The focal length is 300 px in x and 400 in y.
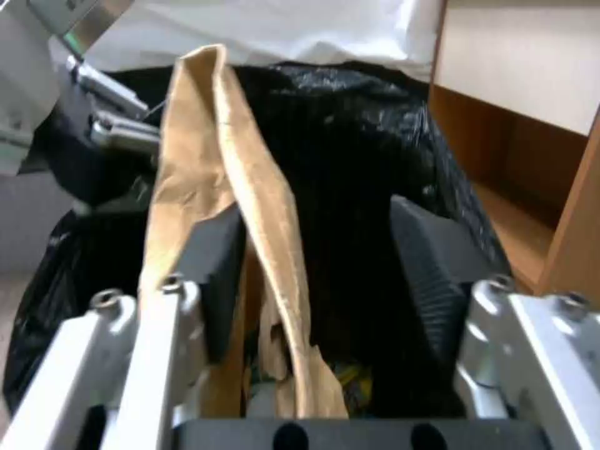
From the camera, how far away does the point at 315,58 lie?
58.2 centimetres

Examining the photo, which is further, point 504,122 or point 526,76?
point 504,122

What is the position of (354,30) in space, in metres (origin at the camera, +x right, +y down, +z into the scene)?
(0.104, -0.288, 0.596)

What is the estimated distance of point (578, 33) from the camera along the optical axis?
0.44 metres

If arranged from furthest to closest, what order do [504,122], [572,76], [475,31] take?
[504,122], [475,31], [572,76]

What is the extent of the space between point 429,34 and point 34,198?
0.82 meters

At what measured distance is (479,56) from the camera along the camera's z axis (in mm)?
599

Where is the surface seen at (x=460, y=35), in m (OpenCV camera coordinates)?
(0.336, -0.301, 0.635)

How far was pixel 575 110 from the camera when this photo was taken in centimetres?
45.0

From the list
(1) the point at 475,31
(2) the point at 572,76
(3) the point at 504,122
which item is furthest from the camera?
(3) the point at 504,122

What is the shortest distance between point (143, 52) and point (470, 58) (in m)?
0.62

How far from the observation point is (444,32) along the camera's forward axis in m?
0.67

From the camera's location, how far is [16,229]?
1.882 ft

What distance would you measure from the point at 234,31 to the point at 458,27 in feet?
1.54

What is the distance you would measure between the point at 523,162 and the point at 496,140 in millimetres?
81

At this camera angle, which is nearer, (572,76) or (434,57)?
(572,76)

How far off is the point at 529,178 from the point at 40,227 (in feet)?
3.67

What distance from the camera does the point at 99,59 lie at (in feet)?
1.57

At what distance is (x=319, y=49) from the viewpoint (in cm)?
58.1

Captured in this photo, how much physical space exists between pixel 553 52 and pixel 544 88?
0.04 m

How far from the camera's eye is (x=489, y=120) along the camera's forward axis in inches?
30.54

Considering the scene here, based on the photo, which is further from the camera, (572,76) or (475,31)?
(475,31)

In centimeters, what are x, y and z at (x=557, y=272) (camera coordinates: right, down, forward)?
(41.2, 5.8, 48.4)
